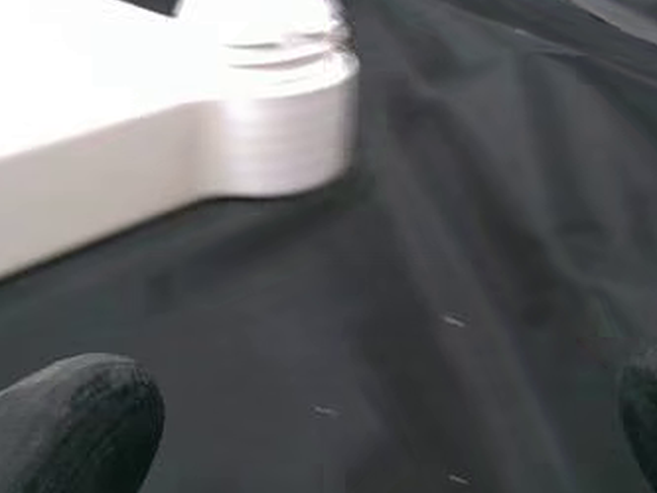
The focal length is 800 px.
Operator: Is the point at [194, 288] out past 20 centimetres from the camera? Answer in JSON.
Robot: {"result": true}
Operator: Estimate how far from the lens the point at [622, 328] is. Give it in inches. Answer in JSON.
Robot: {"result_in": 8.6}
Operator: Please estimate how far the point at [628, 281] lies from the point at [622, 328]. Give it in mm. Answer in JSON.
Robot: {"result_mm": 24}
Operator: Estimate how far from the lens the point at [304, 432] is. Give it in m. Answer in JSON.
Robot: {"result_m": 0.189}
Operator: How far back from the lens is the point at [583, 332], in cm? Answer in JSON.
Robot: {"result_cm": 21.7}
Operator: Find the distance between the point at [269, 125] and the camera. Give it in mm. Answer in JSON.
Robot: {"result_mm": 274}
